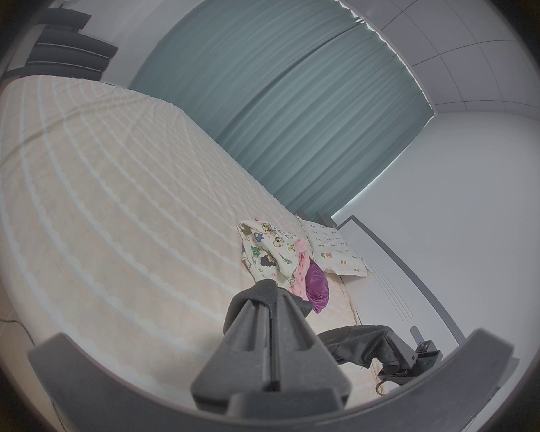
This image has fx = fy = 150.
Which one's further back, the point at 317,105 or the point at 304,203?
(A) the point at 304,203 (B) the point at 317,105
A
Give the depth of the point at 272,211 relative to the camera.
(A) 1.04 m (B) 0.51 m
A
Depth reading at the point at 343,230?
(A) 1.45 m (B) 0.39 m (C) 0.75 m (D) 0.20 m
A
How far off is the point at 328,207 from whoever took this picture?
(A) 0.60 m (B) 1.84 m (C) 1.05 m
B
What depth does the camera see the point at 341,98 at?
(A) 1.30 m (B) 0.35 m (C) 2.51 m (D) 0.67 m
A
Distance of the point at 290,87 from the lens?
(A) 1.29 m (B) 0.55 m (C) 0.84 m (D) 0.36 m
A
